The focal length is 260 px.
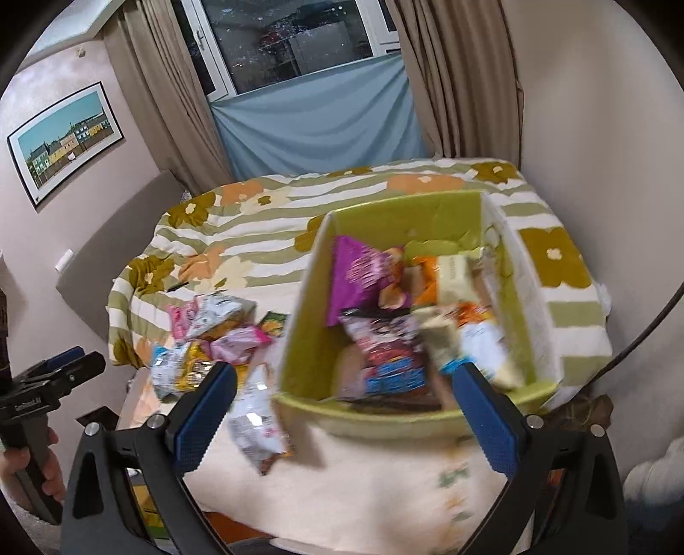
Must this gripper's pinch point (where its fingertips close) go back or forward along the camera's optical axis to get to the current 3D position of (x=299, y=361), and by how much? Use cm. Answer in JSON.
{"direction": "forward", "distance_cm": 13.4}

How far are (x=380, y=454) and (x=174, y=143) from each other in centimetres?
187.8

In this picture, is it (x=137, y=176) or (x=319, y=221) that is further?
(x=137, y=176)

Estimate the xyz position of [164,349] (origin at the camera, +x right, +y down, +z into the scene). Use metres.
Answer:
(-0.316, 0.103, 0.373)

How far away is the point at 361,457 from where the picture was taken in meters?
0.259

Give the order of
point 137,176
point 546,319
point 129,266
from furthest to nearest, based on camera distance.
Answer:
point 137,176
point 129,266
point 546,319

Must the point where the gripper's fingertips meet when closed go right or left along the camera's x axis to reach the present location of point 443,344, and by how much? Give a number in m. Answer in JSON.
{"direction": "right", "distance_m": 0.096}

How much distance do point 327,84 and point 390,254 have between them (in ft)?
4.503

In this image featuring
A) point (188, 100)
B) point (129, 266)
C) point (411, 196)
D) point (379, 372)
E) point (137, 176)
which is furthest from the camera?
point (137, 176)

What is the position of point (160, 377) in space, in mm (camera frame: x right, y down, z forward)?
(-299, 140, 333)

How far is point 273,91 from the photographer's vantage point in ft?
3.835

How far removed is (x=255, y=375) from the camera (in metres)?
0.283

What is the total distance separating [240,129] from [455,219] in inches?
62.46

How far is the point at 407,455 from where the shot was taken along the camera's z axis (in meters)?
0.245

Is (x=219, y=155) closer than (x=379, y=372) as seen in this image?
No

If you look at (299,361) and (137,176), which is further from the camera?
(137,176)

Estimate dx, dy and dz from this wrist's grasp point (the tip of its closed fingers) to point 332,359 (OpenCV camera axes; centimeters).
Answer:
(-1.7, 5.2, 20.4)

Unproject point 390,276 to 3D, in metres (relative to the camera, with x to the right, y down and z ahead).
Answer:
(0.060, -0.020, 0.334)

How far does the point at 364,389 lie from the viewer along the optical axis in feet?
0.868

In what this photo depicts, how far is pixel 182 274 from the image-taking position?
97.4 cm

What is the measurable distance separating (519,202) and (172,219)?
5.271ft

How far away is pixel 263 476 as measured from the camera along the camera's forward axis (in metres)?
0.258

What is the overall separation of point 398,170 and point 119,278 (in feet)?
4.362

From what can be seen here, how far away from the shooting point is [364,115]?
127.7 centimetres

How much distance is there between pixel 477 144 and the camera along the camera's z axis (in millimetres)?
1209

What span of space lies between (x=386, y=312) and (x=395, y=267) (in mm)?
75

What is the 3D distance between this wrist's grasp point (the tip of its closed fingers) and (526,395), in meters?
0.146
